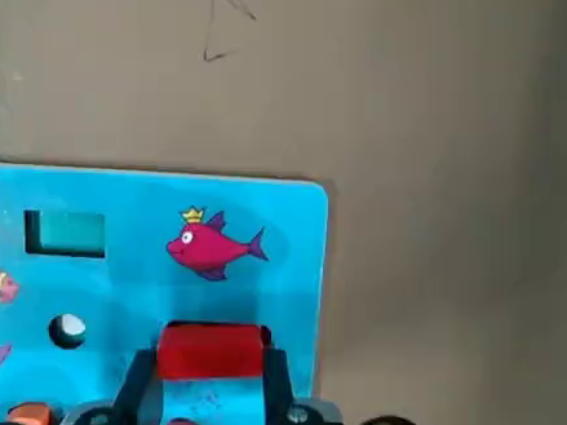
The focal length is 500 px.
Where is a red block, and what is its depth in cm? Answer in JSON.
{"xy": [209, 350], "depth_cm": 14.8}
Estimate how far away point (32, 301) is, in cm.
16.1
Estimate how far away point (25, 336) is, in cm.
16.3
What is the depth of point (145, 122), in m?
0.15
